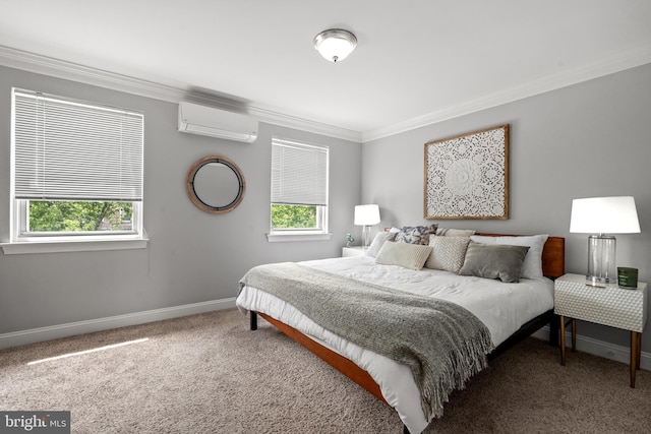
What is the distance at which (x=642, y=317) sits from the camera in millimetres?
2029

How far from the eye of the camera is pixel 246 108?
3.78m

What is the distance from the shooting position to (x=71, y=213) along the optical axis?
296cm

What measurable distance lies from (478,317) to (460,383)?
1.39 feet

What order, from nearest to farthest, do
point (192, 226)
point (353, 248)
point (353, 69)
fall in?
point (353, 69)
point (192, 226)
point (353, 248)

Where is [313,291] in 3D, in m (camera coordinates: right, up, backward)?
(-0.08, -0.53, -2.19)

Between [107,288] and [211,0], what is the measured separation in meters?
2.74

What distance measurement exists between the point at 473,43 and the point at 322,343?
2502 millimetres

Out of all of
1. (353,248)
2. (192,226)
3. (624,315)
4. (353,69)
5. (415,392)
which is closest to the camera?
(415,392)

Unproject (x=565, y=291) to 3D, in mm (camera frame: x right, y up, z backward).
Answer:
(1861, -577, -2369)

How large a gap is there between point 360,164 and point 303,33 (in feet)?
9.48

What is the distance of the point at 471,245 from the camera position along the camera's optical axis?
2.92 meters

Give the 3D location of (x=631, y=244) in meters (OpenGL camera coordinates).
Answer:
(2.47, -0.22, -2.47)

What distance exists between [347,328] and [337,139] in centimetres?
348

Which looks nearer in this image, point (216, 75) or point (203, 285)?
point (216, 75)

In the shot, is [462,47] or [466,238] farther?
[466,238]

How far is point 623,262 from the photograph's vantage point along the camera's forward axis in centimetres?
251

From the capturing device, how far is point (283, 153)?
13.8 ft

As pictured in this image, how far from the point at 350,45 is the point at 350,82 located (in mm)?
778

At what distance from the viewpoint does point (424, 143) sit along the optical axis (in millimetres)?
4031

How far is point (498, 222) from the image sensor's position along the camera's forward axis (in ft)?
10.9

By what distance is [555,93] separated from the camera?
9.45ft

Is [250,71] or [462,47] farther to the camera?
[250,71]
